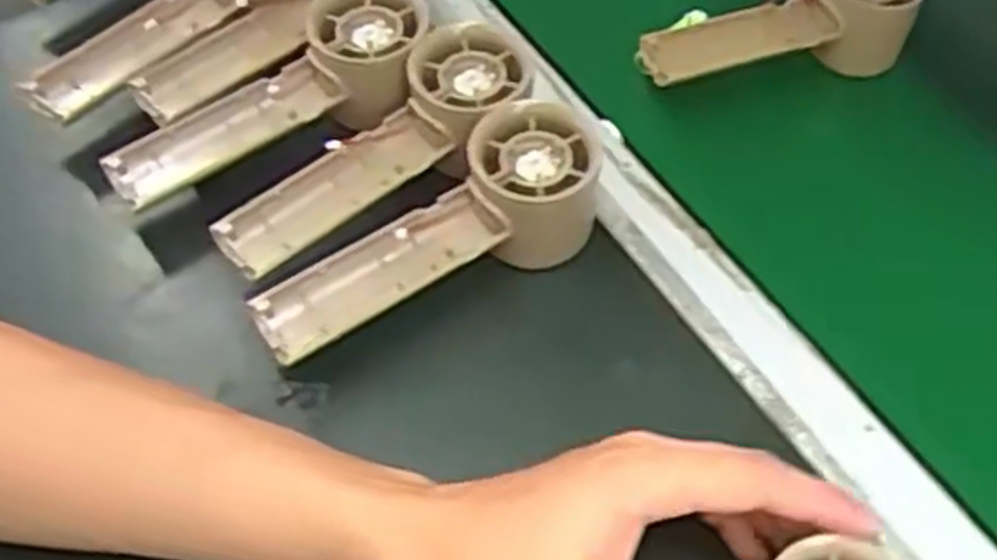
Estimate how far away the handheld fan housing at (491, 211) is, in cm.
44.5
